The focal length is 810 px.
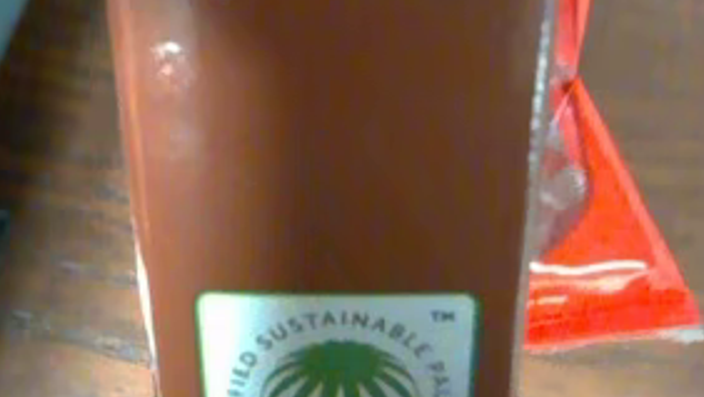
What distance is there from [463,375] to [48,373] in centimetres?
13.8

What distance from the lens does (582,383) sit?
209 mm

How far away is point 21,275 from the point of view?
173 mm

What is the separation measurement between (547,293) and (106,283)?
0.307 ft

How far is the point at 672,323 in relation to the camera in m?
0.177

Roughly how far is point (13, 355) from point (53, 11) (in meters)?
0.074

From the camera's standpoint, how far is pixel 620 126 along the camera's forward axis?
0.213m

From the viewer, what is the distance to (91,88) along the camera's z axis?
0.578 feet

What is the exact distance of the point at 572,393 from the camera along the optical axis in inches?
8.21

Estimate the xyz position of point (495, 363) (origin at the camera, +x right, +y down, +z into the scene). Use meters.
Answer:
(0.010, 0.012, 0.060)

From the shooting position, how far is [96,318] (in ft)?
0.582

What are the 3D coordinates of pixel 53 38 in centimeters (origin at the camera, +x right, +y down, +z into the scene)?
(-6.6, -3.5, 17.4)

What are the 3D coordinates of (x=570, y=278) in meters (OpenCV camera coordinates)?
(0.044, 0.016, 0.170)

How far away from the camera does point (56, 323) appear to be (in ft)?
0.575

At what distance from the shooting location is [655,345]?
0.706 ft

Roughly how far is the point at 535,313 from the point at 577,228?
0.019 m
